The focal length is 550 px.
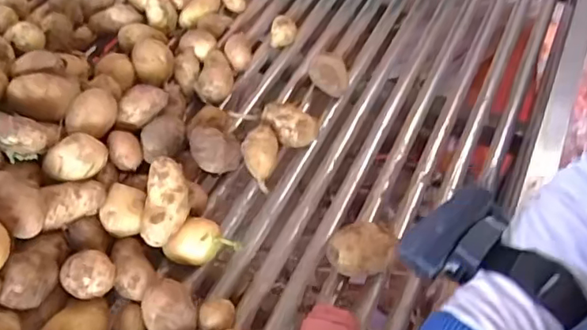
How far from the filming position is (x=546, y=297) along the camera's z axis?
1.092 ft

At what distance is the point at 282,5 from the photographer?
829mm

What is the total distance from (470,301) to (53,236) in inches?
14.37

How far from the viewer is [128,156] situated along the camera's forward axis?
53.7cm

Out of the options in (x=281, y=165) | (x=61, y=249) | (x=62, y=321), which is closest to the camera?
(x=62, y=321)

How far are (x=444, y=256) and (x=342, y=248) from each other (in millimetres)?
164

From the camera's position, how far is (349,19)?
764mm

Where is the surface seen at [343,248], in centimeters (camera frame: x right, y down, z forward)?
(4.3, 7.4, 50.9)

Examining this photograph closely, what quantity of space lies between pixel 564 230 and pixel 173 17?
1.816ft

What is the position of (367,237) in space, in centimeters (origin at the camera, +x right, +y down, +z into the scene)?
(6.4, 6.4, 50.8)

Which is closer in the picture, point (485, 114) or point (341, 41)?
point (485, 114)

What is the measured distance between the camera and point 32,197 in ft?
1.492

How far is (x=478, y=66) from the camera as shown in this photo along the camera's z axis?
72.9cm

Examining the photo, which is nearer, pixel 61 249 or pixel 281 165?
pixel 61 249

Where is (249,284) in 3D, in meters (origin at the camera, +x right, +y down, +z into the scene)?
(-0.045, 0.114, 0.532)

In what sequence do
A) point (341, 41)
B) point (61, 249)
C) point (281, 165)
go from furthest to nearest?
1. point (341, 41)
2. point (281, 165)
3. point (61, 249)

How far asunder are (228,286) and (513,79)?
0.463 meters

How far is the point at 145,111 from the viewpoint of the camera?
56.5cm

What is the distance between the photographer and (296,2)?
2.635 ft

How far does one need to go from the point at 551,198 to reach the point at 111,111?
1.323ft

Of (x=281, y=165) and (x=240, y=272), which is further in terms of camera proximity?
(x=281, y=165)

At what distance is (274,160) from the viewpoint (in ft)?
1.910

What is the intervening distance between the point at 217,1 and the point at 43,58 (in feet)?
0.886
